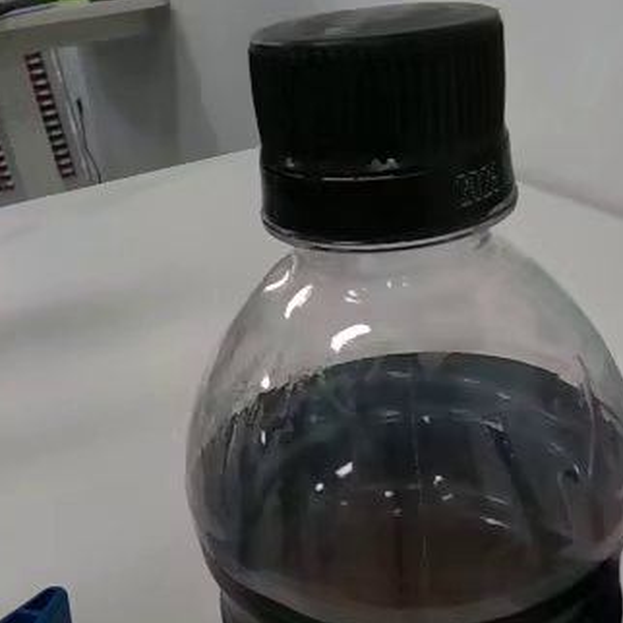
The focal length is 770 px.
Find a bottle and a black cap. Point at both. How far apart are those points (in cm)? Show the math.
Bottle: pixel (413, 500), depth ≈ 9.2 cm
Black cap: pixel (415, 120), depth ≈ 8.1 cm
Offset in the image plane ≈ 4.2 cm
Depth offset = 9.2 − 8.1 = 1.1 cm
Straight-line distance = √(offset in the image plane² + depth offset²) = √(4.2² + 1.1²) = 4.3 cm
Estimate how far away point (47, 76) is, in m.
2.798
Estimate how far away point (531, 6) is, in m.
0.544
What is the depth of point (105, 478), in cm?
32.9
